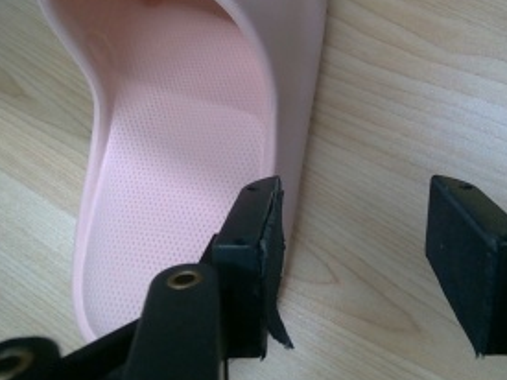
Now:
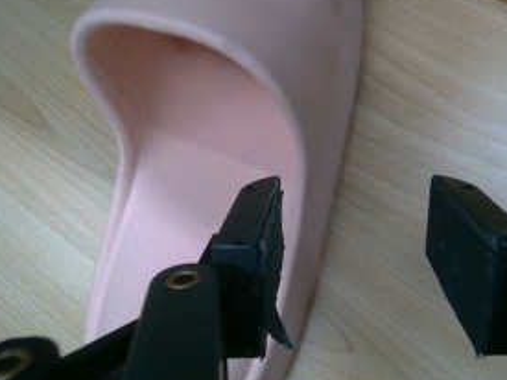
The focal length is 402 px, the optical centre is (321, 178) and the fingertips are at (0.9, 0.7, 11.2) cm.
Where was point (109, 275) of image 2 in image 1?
[90, 232]
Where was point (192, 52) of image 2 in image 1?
[162, 6]
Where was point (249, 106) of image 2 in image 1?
[221, 51]
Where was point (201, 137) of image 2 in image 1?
[175, 83]
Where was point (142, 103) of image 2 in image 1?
[114, 53]
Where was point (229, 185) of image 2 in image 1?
[204, 128]
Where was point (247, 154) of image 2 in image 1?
[221, 96]
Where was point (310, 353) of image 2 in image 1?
[296, 288]
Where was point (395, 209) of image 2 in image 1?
[370, 143]
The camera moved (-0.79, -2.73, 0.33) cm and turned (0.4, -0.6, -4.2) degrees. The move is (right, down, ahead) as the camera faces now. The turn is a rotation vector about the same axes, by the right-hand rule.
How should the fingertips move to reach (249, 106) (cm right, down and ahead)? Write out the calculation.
Match in image 1: (221, 51)
Lens distortion: small
With the camera's turn undone = (221, 51) rotated by (-0.4, 0.6, 4.2) degrees = (235, 48)
Shift in y = 48 − 106 = -58 px
Pixels from centre = 48 − 178 = -130 px
Depth = (focal length × move down − pixels from centre × move ahead) ÷ shift = (402 × (-2.73) − (-130) × 0.33) ÷ (-58) = (-1097.46 − (-42.9)) ÷ (-58) = -1054.56 ÷ (-58) = 18.2 cm
Right of the camera = (x − centre x) × depth ÷ focal length = (249 − 321) × 18.2 ÷ 402 = -3.3 cm
Down from the camera = (y − centre y) × depth ÷ focal length = (106 − 178) × 18.2 ÷ 402 = -3.3 cm
From the fingertips = (right, down, depth) − fingertips = (-3.3, -3.3, 18.2) − (0.9, 0.7, 11.2) = (-4.2, -4.0, 7.0) cm
Would the fingertips close on that exact spot? no
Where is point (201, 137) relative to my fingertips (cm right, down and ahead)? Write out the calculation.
Match in image 1: (175, 83)
Lens distortion: small
With the camera's turn undone = (175, 83) rotated by (-0.4, 0.6, 4.2) degrees = (187, 76)
Shift in y = 76 − 137 = -61 px
Pixels from centre = 76 − 178 = -102 px
Depth = (focal length × move down − pixels from centre × move ahead) ÷ shift = (402 × (-2.73) − (-102) × 0.33) ÷ (-61) = (-1097.46 − (-33.66)) ÷ (-61) = -1063.8 ÷ (-61) = 17.4 cm
Right of the camera = (x − centre x) × depth ÷ focal length = (201 − 321) × 17.4 ÷ 402 = -5.2 cm
Down from the camera = (y − centre y) × depth ÷ focal length = (137 − 178) × 17.4 ÷ 402 = -1.8 cm
From the fingertips = (right, down, depth) − fingertips = (-5.2, -1.8, 17.4) − (0.9, 0.7, 11.2) = (-6.1, -2.5, 6.2) cm
Would the fingertips close on that exact spot? no
